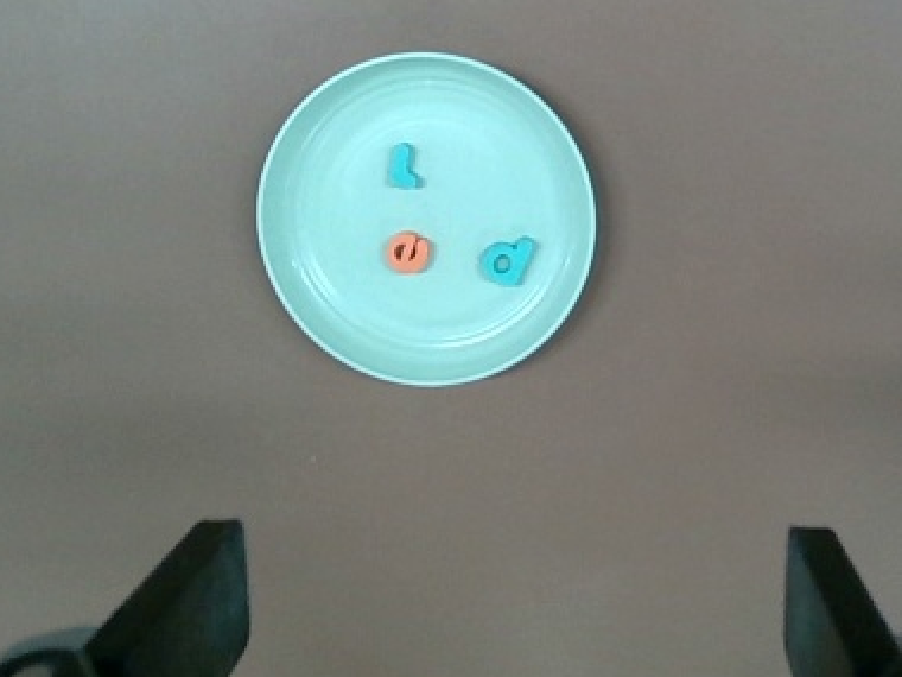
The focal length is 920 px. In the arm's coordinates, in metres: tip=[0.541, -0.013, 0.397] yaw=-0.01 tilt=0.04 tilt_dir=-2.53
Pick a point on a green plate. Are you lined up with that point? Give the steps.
Green plate: pixel (492, 162)
Going straight down, the gripper lands at: (582, 223)
Gap right in the image ≈ -0.054 m
Gap up in the image ≈ 0.035 m
Image right, in the arm's axes = (cos(yaw), sin(yaw)) = (cos(-0.01), sin(-0.01)) = (1.000, -0.010)
Image up, in the arm's axes = (-sin(yaw), cos(yaw)) = (0.010, 1.000)
Move = gap right · image right + gap up · image up = -0.054 · (1.000, -0.010) + 0.035 · (0.010, 1.000) = (-0.054, 0.036) m
Target = tip + move = (0.541, -0.013) + (-0.054, 0.036) = (0.487, 0.023) m
Length of the move = √((-0.054)² + 0.036²) = 0.065 m
Lined up (within 0.02 m)? 0.065 ≥ 0.02, so no
